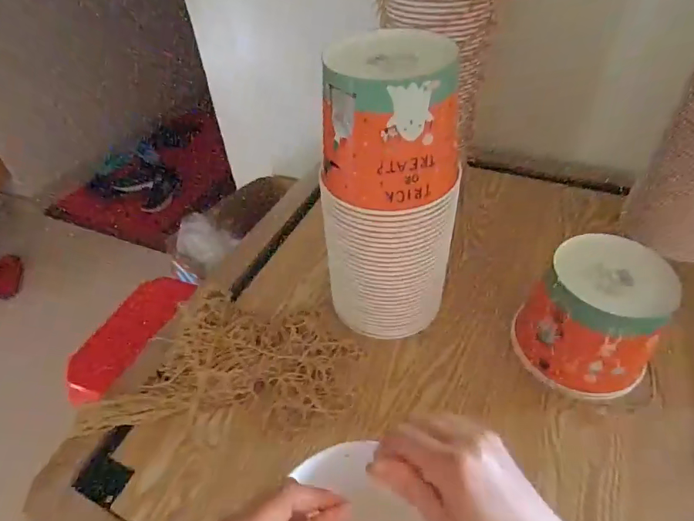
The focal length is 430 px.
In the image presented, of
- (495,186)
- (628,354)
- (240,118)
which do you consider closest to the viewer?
(628,354)

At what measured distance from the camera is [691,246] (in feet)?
2.37

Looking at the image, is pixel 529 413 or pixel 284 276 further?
pixel 284 276

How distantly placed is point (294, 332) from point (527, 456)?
1.044 ft

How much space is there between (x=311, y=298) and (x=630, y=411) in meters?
0.44

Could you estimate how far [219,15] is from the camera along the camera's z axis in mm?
1204

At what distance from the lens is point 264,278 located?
0.68 m

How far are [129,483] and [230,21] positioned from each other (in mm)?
1174

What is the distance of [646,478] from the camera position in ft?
1.56

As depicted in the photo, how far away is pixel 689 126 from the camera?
67.5cm

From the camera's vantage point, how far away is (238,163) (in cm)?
140.3

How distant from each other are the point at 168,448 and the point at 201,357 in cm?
11.0

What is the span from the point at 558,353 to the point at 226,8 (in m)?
1.21

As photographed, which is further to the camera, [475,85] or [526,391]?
[475,85]

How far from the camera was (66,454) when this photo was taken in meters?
0.51

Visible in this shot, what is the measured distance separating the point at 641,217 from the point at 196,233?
97.3 cm

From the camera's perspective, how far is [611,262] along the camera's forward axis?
50.0 cm

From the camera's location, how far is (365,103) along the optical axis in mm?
394

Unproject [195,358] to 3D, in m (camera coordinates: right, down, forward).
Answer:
(-0.195, 0.127, 0.558)

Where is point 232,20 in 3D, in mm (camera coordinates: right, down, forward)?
(-320, -671, 1209)

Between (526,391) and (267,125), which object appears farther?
(267,125)

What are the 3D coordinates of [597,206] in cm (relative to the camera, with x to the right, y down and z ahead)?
(45.4, -9.9, 78.5)

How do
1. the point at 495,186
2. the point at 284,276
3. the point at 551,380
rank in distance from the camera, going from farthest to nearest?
the point at 495,186, the point at 284,276, the point at 551,380
